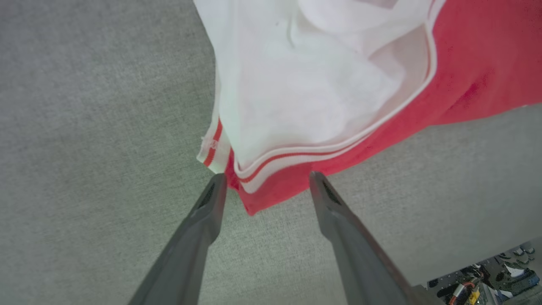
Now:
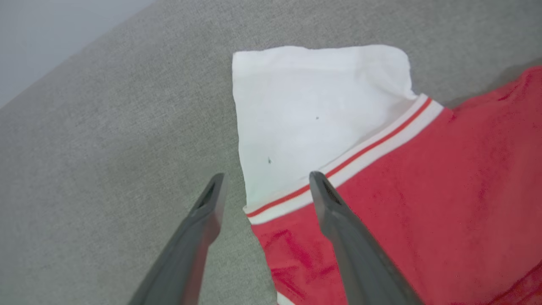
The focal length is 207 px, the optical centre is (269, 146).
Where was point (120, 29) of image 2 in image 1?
out of view
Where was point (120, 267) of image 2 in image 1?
[47, 29]
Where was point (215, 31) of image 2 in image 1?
out of view
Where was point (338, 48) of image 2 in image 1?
out of view
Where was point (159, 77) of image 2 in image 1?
out of view
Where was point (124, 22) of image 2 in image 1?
out of view
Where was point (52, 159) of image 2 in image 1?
out of view
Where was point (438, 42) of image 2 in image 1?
out of view
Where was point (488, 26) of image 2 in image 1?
out of view
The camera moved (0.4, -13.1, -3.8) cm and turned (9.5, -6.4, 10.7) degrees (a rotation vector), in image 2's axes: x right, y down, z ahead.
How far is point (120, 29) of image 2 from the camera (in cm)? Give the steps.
Same point in image 1: out of view, so can't triangulate
Depth ≈ 20.6 cm
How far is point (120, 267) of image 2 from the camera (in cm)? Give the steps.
Same point in image 1: (47, 29)
Lens distortion: too large to triangulate
Depth ≈ 17.6 cm
